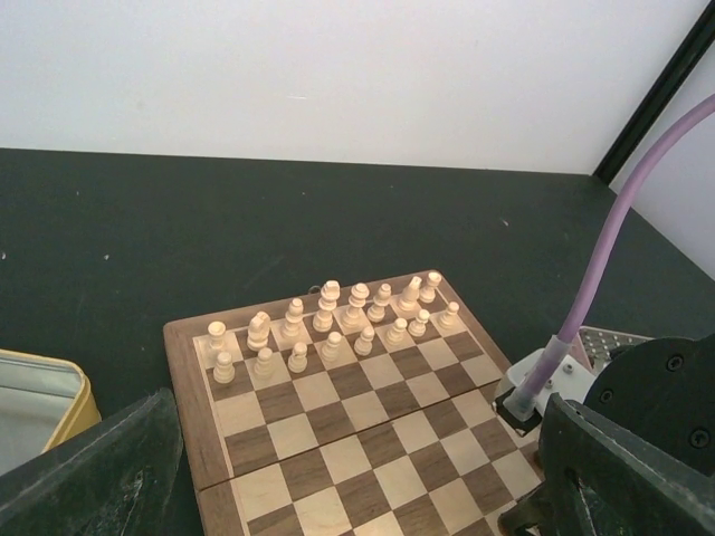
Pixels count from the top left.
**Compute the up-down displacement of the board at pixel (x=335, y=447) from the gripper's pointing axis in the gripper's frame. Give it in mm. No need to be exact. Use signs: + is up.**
-183

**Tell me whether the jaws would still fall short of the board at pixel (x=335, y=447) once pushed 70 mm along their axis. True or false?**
true

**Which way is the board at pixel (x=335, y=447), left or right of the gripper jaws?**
left

